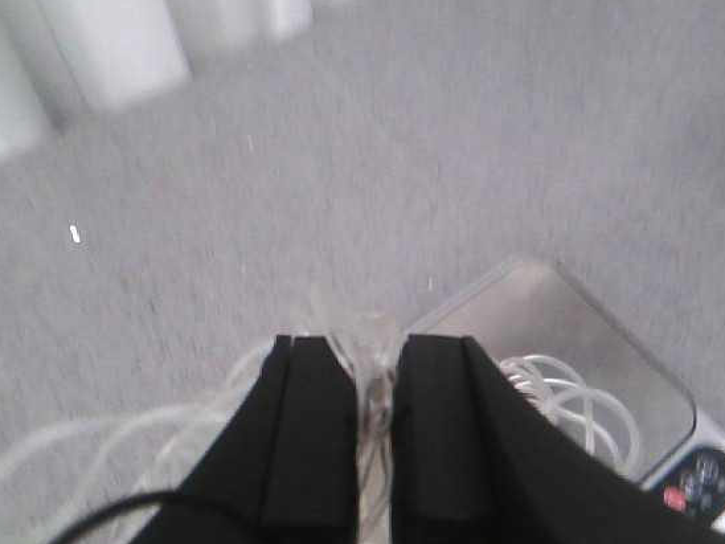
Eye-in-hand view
Query: How far is the spot at (x=306, y=250) from me, looking through this camera? Measure in cm. Round it.
Result: 49
Query: Which one is closer to the lens, the spot at (x=113, y=350) or the spot at (x=267, y=174), in this image?
Result: spot at (x=113, y=350)
Query: What's the depth of the spot at (x=343, y=20) in this frame? Measure in cm. Round it.
Result: 64
Query: Okay, the spot at (x=676, y=272) versus the spot at (x=389, y=39): which one's closer to the camera?
Result: spot at (x=676, y=272)
Query: What's the distance to the spot at (x=290, y=12) from the camera position? Measure in cm. Round it.
Result: 61
Query: Give the 3D distance separating the spot at (x=343, y=20) and the spot at (x=676, y=272). Measure in cm. Round it.
Result: 39
